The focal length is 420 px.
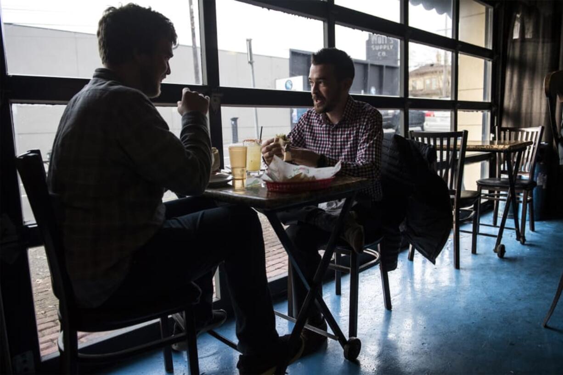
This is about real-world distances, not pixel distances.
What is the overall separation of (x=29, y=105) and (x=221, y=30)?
1.01m

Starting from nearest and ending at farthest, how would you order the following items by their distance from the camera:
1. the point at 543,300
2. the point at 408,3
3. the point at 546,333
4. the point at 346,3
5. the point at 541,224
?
the point at 546,333
the point at 543,300
the point at 346,3
the point at 408,3
the point at 541,224

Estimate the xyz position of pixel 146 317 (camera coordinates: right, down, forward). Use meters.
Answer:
(-0.39, 0.37, 1.19)

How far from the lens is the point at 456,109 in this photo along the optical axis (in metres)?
4.25

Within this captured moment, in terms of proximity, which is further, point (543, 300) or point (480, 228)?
point (480, 228)

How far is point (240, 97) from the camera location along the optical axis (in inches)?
89.9

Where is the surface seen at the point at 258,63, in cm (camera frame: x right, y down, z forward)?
(-14, -74, 249)

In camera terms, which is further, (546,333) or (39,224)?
(546,333)

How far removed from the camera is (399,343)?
6.51 feet

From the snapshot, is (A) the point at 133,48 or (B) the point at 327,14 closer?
(A) the point at 133,48

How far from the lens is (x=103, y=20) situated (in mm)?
1262

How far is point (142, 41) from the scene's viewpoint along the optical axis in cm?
128

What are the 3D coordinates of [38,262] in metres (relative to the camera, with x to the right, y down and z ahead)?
(-1.22, 0.38, 2.10)

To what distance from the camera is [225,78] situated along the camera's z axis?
88.9 inches

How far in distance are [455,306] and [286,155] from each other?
142cm

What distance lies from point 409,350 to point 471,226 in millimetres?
2657

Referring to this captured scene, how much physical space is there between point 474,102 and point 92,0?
13.1ft

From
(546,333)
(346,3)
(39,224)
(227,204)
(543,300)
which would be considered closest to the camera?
(39,224)

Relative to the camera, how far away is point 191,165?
1.20 m

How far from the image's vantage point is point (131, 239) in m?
1.17

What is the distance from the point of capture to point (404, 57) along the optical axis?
3463 millimetres

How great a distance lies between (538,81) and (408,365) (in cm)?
411

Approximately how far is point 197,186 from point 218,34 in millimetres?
1246
